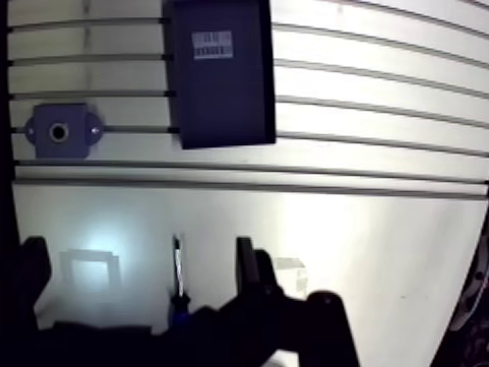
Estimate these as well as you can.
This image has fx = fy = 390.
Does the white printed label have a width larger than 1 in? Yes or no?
Yes

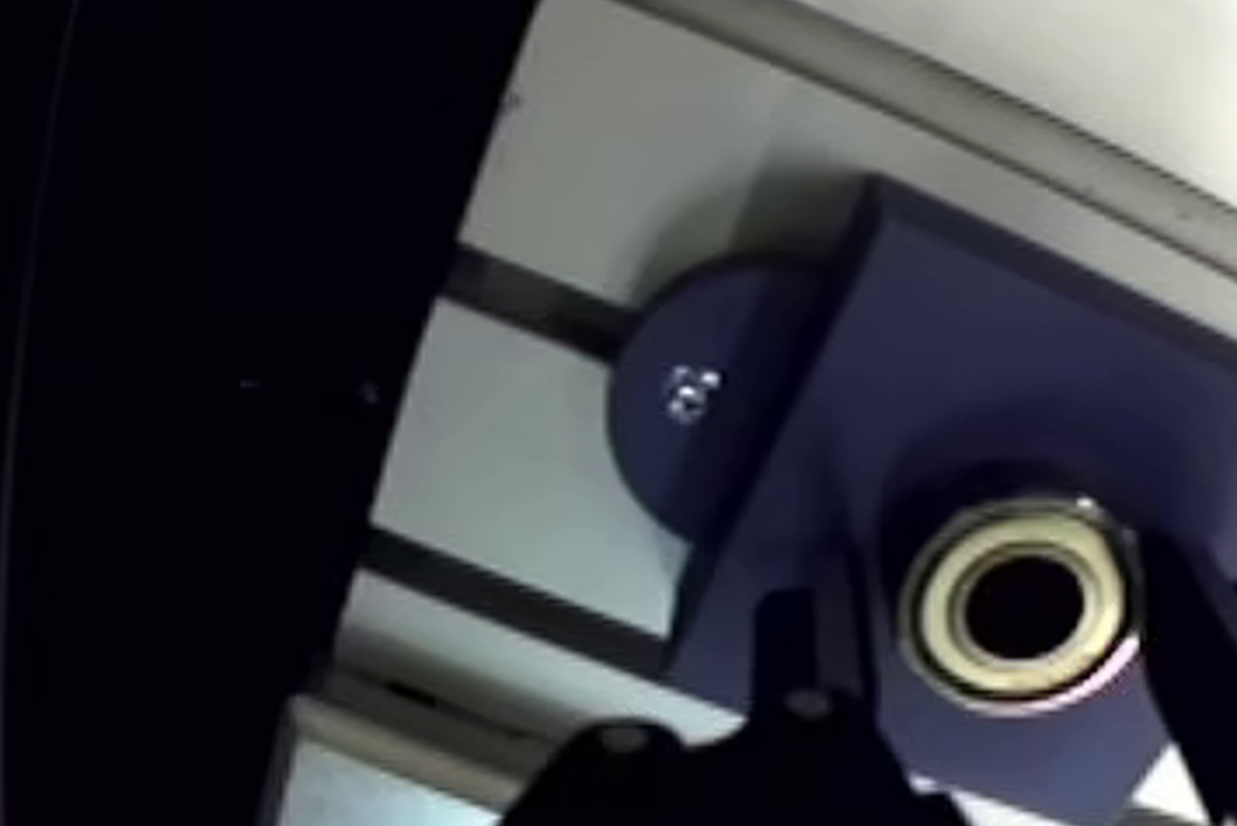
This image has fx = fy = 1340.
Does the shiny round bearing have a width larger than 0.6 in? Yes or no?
Yes

